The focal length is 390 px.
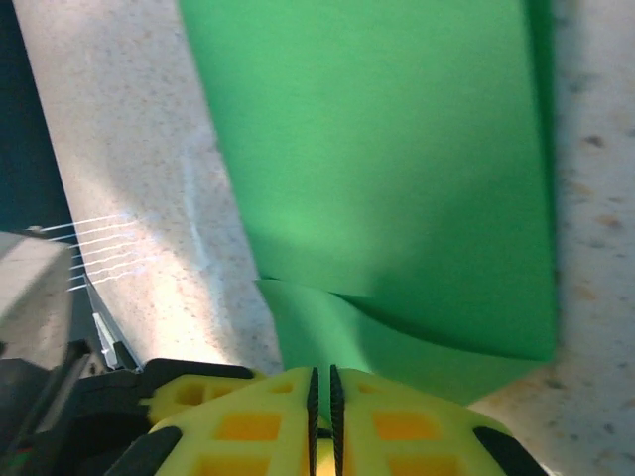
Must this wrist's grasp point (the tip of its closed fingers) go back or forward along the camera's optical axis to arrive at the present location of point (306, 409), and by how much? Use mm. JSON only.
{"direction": "back", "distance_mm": 23}

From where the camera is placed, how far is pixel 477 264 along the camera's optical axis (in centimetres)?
7.5

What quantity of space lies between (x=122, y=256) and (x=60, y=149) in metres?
0.257

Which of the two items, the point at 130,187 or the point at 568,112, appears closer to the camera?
the point at 568,112

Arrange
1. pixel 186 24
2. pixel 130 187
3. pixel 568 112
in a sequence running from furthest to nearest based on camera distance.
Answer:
pixel 130 187 > pixel 186 24 > pixel 568 112

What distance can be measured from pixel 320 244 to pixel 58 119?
47.9 cm

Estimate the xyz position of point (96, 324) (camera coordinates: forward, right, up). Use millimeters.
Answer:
(665, -384, -143)

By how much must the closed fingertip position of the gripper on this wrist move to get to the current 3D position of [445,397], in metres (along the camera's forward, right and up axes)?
(-0.005, 0.028, -0.001)

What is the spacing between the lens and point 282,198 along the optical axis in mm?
121

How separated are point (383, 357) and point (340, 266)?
1.06 inches

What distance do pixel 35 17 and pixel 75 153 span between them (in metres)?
0.136

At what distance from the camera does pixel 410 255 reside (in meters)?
0.088

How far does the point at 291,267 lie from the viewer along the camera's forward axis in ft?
0.421

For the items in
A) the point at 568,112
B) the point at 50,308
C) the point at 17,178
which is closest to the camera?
the point at 568,112

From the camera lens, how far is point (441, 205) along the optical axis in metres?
0.077

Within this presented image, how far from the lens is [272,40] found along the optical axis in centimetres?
10.3

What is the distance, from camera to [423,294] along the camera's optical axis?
0.088 m

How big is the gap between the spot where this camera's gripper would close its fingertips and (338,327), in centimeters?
2.4

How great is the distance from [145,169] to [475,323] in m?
0.210

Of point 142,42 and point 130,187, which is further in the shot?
point 130,187

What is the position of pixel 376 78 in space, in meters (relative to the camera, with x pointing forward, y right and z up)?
(0.081, 0.012, 0.034)

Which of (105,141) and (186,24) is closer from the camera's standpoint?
(186,24)

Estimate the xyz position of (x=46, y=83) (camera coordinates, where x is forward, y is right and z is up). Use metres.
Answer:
(0.447, -0.318, 0.184)

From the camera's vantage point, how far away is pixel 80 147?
0.376m

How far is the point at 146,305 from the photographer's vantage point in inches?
12.77

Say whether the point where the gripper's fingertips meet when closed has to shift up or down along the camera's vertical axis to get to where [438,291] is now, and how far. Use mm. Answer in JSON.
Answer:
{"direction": "up", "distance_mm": 24}

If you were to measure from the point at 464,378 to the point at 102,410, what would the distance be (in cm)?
10.7
